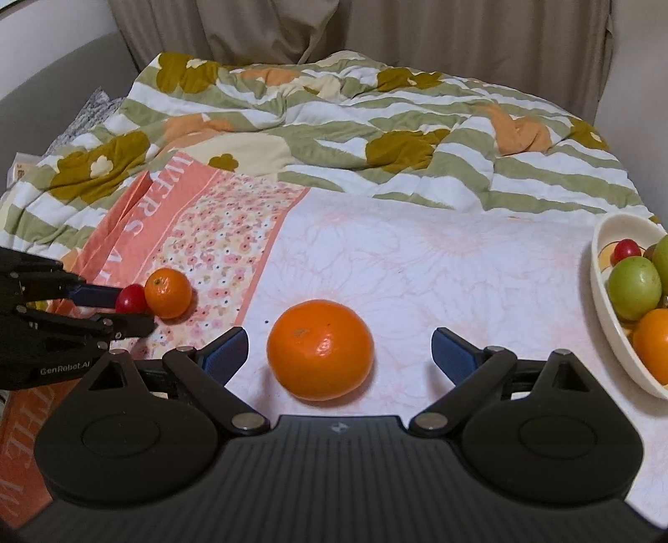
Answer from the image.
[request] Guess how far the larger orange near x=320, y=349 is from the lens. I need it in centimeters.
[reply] 15.2 cm.
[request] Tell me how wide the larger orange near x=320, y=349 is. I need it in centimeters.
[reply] 5.8 cm.
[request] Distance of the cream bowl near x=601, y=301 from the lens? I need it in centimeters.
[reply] 16.3 cm.
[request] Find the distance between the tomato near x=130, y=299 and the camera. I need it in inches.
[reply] 7.6 in.
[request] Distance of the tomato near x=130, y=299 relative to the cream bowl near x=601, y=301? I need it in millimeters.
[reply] 343 mm.
